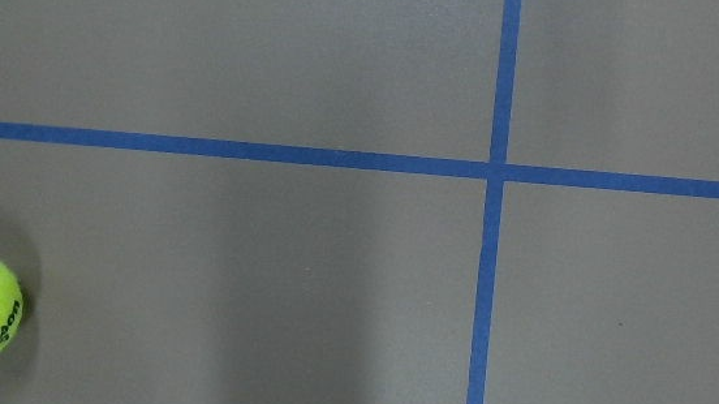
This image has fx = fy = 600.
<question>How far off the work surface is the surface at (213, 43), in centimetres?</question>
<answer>0.0 centimetres</answer>
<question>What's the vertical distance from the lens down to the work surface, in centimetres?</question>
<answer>36.1 centimetres</answer>
